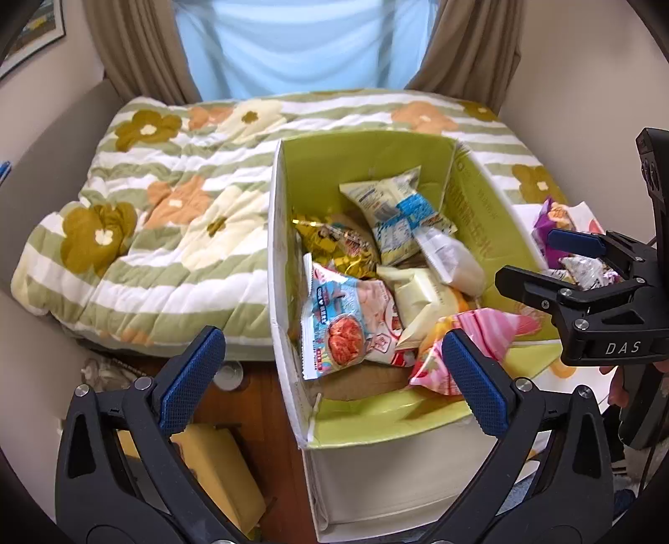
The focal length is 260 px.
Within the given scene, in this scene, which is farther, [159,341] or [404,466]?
[159,341]

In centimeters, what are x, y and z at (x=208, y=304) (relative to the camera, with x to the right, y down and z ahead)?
(-28.6, 10.7, 54.1)

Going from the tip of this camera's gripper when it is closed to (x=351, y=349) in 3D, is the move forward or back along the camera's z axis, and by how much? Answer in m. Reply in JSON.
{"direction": "forward", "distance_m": 0.098}

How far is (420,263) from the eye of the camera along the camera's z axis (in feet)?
1.171

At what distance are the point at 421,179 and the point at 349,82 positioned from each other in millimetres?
1200

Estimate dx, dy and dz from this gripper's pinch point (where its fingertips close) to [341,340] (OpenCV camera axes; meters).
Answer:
(0.009, 0.040, 0.097)

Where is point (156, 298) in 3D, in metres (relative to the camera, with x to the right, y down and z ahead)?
(-0.454, 0.103, 0.547)

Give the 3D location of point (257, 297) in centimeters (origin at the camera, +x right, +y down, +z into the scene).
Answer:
(-16.5, 8.6, 54.5)

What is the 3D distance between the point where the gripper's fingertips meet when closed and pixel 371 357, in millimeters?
156

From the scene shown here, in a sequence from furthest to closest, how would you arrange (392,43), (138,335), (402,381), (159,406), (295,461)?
(392,43) → (295,461) → (138,335) → (402,381) → (159,406)

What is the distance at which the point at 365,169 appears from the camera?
1.191 feet

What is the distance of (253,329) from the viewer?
535 mm

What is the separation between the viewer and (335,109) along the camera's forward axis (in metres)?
1.037

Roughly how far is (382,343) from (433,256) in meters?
0.121

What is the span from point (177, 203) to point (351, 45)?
3.843ft

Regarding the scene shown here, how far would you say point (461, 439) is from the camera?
0.790ft

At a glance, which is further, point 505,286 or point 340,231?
point 340,231

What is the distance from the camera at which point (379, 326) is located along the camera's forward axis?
0.263 meters

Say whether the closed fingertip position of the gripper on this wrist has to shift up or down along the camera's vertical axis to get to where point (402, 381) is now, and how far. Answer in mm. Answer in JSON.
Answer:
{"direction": "down", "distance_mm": 113}

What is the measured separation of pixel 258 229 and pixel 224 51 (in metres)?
1.112

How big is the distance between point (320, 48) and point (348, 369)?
144.3 centimetres

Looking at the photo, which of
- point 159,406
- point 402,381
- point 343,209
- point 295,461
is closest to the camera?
point 159,406

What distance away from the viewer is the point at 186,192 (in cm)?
76.5

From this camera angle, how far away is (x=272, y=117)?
97.9 centimetres

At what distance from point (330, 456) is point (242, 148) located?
1.002 m

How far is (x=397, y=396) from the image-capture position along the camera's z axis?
252 mm
